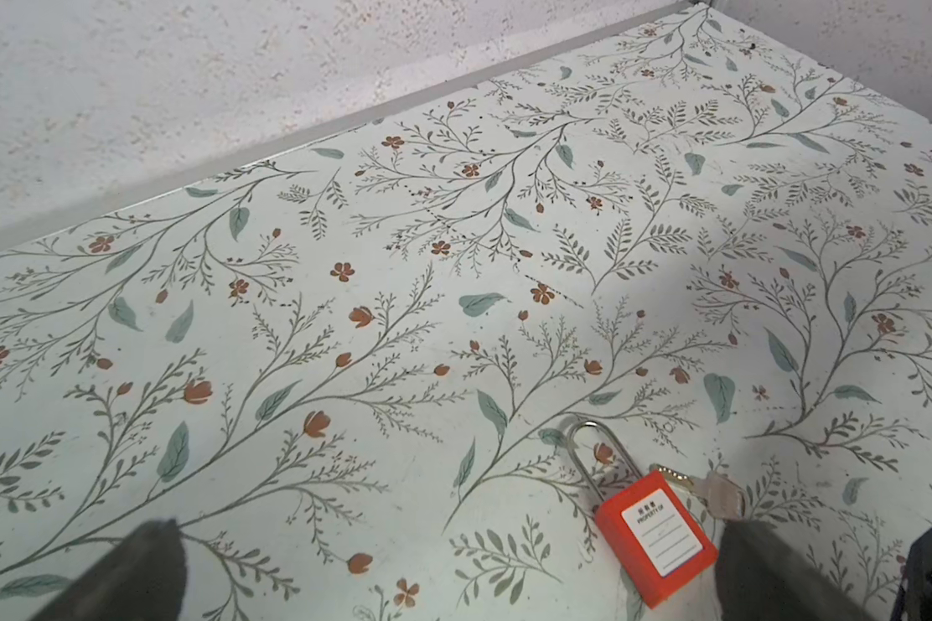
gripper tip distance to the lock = 22.7 centimeters.
